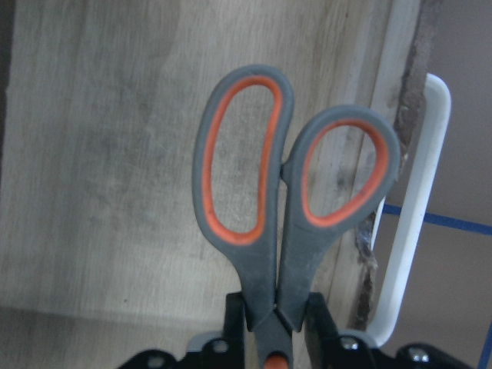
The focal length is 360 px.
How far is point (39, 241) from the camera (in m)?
0.22
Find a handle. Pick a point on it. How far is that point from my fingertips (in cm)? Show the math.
Where the fingertips would meet: pixel (274, 314), depth ≈ 16.0 cm
Handle: pixel (250, 250), depth ≈ 14.2 cm
Forward = object depth − fingertip depth = 14.2 − 16.0 = -1.8 cm
Right of the fingertips ≈ -1.1 cm
Down from the fingertips ≈ -3.2 cm
Straight-line distance = √(forward² + right² + down²) = √((-1.8)² + (-1.1)² + (-3.2)²) = 3.8 cm
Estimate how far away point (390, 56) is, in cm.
19.0
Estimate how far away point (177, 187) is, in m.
0.23
